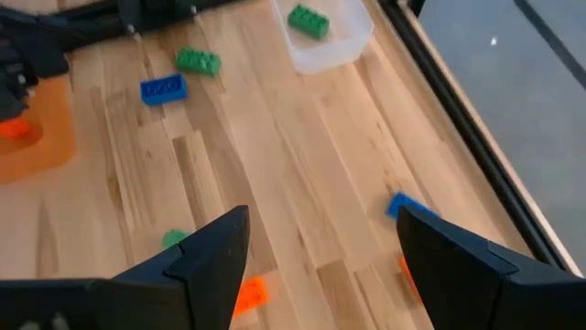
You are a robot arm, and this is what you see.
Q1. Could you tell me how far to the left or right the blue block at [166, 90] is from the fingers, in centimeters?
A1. left 22 centimeters

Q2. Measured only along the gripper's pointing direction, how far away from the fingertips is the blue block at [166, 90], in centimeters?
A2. 37 centimeters

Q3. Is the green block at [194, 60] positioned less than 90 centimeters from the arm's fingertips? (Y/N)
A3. Y

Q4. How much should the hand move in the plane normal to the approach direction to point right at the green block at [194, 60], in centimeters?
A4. left 18 centimeters, up 5 centimeters

